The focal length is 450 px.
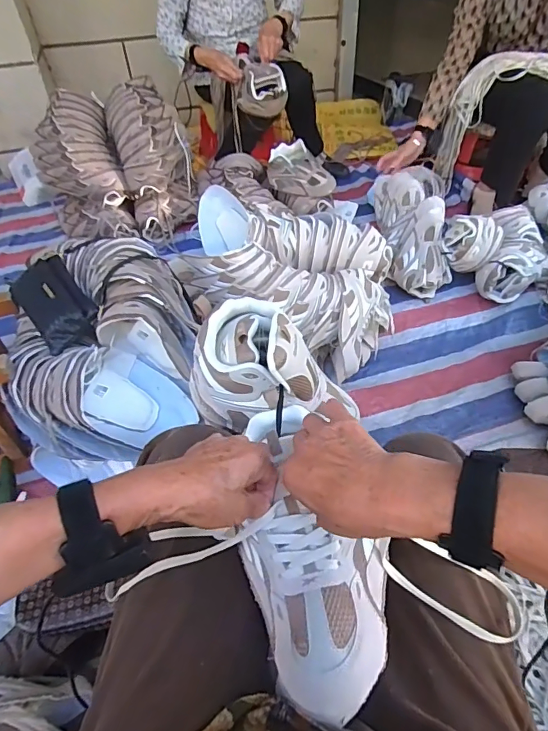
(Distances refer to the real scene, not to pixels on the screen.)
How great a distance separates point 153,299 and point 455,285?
2.889 feet

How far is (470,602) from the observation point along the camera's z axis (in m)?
0.414

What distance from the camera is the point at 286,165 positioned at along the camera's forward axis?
4.567ft

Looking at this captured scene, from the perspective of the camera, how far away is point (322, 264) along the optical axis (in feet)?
3.402

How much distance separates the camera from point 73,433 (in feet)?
2.694

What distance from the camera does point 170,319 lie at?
861mm

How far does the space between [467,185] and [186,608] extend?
1.497 m

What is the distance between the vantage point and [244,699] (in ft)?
1.277

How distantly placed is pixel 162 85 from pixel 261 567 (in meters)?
1.973

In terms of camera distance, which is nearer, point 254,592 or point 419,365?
point 254,592

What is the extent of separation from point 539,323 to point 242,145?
107.1cm

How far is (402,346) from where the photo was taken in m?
1.173

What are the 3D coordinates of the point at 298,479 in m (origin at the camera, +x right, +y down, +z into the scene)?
(0.019, 0.085, 0.343)

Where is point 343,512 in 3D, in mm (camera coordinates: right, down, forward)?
(46, 97, 305)

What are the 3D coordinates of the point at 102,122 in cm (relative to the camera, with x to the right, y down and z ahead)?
(-53.6, -76.1, 136.1)

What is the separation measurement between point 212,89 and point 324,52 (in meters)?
0.662

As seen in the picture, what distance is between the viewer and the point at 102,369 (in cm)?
86.6

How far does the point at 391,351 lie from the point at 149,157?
886 mm

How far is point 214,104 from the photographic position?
1487mm

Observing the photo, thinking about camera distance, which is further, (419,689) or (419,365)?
(419,365)

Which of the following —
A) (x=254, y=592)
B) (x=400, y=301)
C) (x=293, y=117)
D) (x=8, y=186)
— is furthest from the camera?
(x=8, y=186)

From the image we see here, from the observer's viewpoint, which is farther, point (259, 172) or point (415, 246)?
point (259, 172)

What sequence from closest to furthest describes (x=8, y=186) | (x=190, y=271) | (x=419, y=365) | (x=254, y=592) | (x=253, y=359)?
(x=254, y=592)
(x=253, y=359)
(x=190, y=271)
(x=419, y=365)
(x=8, y=186)
